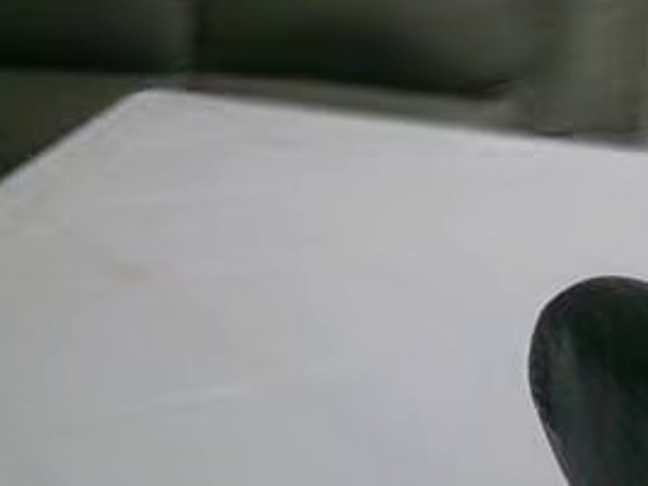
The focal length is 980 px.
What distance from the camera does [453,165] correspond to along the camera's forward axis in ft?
2.756

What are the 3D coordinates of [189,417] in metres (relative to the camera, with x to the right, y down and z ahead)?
(-0.047, 0.061, 0.345)

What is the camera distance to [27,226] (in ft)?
1.685

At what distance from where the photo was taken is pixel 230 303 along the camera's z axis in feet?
1.458

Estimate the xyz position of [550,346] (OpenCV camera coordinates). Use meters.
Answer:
(0.022, 0.011, 0.105)

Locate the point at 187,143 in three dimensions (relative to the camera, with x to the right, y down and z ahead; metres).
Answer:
(-0.111, -0.080, 0.798)

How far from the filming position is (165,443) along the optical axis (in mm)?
326

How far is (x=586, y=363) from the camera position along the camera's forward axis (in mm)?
97

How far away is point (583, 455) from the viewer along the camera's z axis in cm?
9.9

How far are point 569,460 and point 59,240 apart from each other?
0.426m

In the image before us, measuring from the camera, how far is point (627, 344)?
0.301 feet

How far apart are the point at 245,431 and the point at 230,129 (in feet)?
1.755

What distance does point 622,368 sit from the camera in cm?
9.1

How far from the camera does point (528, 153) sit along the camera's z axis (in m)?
0.886
